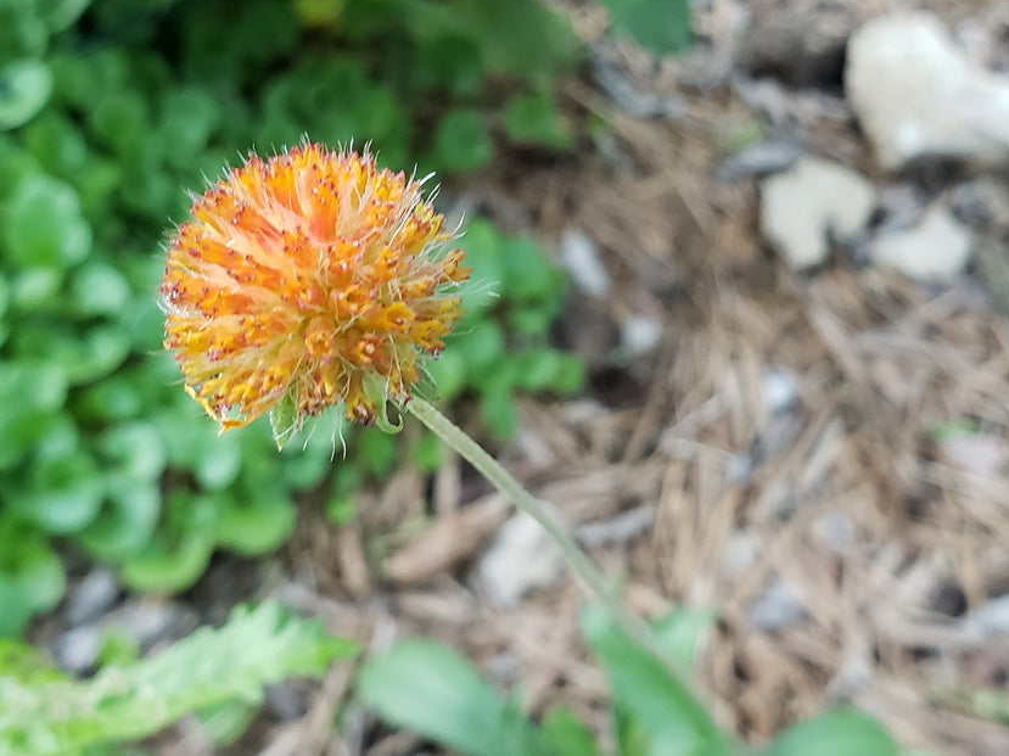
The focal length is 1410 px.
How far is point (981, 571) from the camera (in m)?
0.291
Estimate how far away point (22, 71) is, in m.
0.312
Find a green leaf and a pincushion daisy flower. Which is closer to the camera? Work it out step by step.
Green leaf: pixel (443, 700), depth ≈ 25.8 cm
Pincushion daisy flower: pixel (329, 308), depth ≈ 17.6 cm
Comparison: 17.6 < 25.8
Answer: pincushion daisy flower
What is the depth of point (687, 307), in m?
0.333
